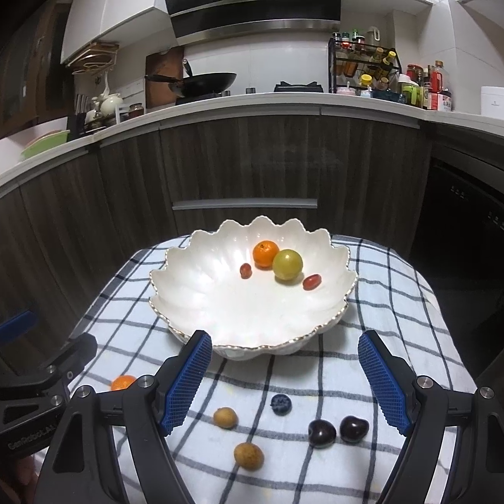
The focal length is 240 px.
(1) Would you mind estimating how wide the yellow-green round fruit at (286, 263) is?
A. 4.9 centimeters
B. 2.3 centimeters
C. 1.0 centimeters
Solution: A
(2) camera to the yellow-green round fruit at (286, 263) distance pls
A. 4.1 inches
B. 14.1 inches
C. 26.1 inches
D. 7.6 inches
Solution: B
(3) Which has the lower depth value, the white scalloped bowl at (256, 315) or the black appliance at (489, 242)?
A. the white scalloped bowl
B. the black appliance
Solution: A
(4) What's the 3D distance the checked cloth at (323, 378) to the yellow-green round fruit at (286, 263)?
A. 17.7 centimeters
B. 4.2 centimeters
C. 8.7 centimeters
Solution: A
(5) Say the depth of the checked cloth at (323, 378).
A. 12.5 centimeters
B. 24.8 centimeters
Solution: B
